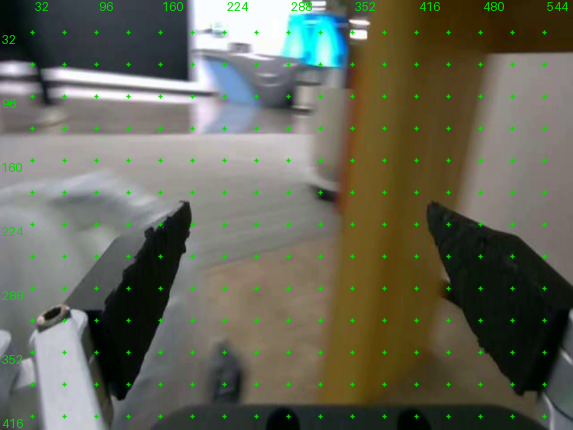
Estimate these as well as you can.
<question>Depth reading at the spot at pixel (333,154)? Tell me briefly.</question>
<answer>It's roughly 156.2 cm from the lens.</answer>
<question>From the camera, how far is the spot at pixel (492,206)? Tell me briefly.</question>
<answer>About 88.7 cm from the camera.</answer>
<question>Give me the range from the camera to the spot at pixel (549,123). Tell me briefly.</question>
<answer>75.8 cm, roughly.</answer>
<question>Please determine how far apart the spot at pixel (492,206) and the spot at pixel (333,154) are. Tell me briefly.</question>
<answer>They're about 80.5 cm apart.</answer>
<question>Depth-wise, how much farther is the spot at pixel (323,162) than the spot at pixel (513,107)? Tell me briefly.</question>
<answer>My estimate is 81.0 cm.</answer>
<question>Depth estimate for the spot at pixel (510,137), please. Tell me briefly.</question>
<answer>About 83.1 cm from the camera.</answer>
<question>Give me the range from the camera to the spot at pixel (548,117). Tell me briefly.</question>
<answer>75.9 cm or so.</answer>
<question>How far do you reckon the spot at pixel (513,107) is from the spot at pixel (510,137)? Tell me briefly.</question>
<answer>Just about 6.3 cm.</answer>
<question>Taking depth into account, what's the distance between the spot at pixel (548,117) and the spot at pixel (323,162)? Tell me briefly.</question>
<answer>Estimated: 99.5 cm.</answer>
